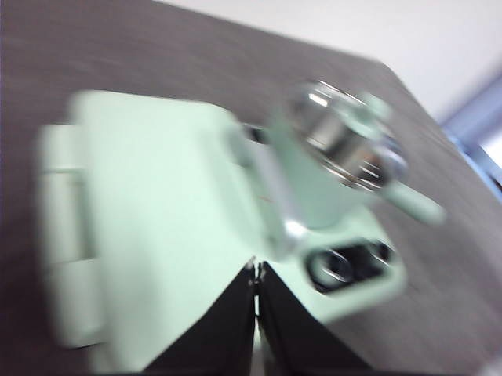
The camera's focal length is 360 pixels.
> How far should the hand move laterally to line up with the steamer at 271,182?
Close to 0.012 metres to the right.
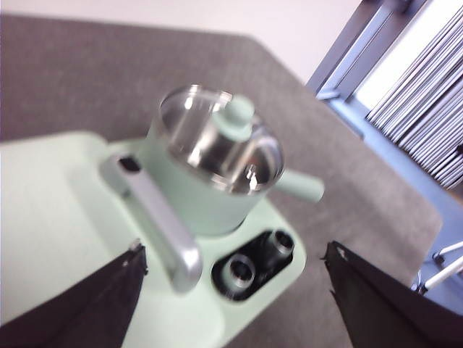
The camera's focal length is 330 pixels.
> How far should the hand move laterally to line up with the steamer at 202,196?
Close to 0.035 metres to the left.
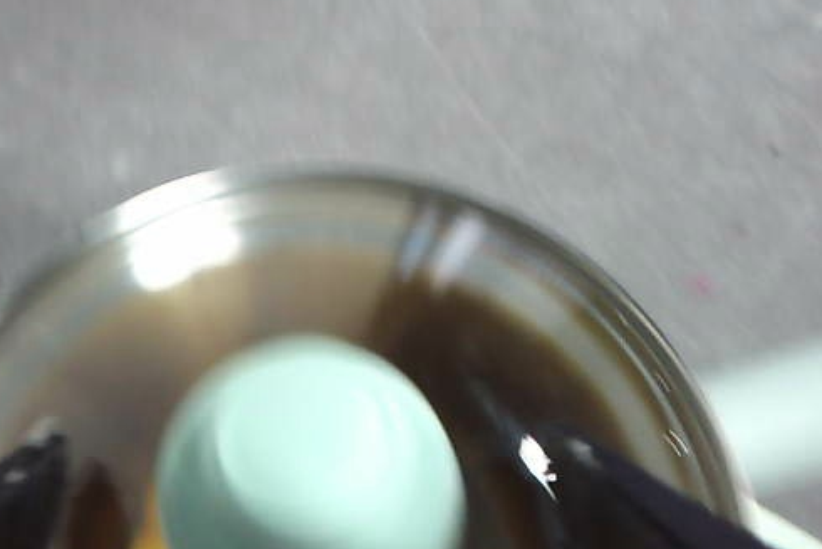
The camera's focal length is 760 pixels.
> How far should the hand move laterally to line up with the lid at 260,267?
Close to 0.012 metres to the left.
